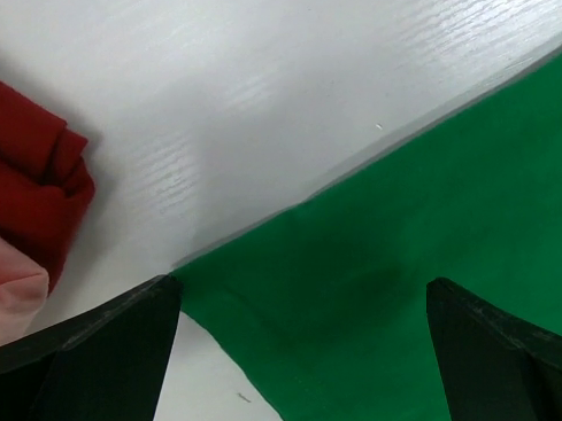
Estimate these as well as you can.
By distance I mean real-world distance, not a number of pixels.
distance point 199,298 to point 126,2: 10.3 centimetres
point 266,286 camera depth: 16.9 centimetres
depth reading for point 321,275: 16.6 centimetres
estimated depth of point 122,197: 16.5 centimetres
